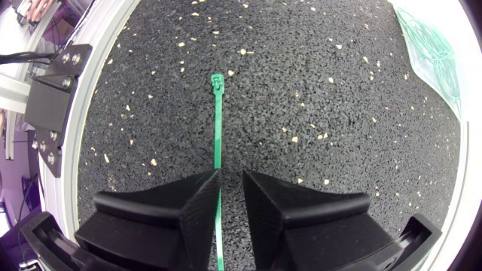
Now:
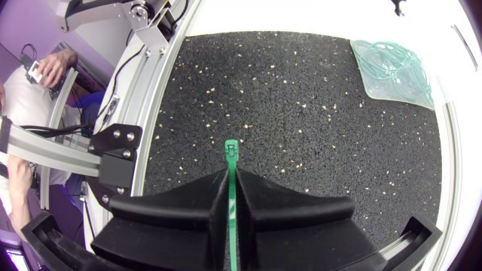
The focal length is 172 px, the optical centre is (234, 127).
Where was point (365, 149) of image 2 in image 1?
[406, 137]
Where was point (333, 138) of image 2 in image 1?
[374, 106]
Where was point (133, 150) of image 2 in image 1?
[74, 78]
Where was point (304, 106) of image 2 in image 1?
[339, 47]
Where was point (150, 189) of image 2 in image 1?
[88, 137]
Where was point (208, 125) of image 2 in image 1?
[181, 44]
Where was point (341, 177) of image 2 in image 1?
[375, 170]
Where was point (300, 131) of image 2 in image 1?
[330, 80]
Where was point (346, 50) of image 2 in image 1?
[388, 11]
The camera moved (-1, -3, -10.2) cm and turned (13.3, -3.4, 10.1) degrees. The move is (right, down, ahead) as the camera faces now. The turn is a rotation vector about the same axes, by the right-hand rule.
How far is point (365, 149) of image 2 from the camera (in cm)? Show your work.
Match in image 1: (406, 137)
Lens distortion: too large to triangulate
Depth by eye ≈ 19.6 cm
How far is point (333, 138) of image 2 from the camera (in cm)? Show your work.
Match in image 1: (374, 106)
Lens distortion: too large to triangulate
Depth by eye ≈ 21.3 cm
